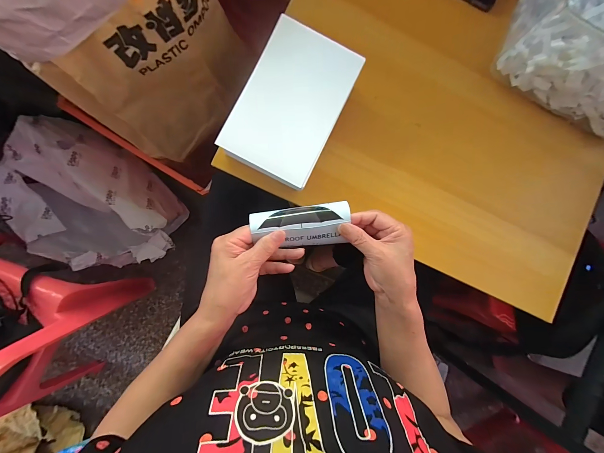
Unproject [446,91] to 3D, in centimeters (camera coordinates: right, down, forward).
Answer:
(22.8, -21.4, 42.2)

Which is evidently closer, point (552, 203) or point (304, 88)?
point (304, 88)

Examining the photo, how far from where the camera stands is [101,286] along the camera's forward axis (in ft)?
2.235

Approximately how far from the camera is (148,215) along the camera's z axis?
0.699 metres

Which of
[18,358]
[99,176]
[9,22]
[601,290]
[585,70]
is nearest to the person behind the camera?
[9,22]

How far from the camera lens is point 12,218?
2.374ft

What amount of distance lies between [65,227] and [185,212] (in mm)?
356

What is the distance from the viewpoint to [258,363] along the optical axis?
273 millimetres

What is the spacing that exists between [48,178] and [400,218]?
90.5 cm

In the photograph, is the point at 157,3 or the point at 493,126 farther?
the point at 493,126

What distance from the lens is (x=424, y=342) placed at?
0.345 meters

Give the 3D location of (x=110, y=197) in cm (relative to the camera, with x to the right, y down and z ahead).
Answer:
(-48.4, -7.3, 67.4)

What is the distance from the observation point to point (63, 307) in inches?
22.77

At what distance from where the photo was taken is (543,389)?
0.884 metres

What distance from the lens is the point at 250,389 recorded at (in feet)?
0.787

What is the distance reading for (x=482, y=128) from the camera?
17.29 inches

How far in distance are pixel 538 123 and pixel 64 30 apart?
70.4 centimetres

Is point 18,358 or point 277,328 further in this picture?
point 18,358

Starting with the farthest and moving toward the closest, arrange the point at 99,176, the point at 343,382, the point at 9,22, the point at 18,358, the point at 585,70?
the point at 99,176 → the point at 18,358 → the point at 585,70 → the point at 9,22 → the point at 343,382

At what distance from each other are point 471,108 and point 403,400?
434mm

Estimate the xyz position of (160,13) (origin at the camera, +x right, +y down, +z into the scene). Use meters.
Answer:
(-0.201, -0.303, 0.379)

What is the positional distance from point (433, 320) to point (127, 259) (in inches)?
37.90

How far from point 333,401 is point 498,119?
1.602 ft
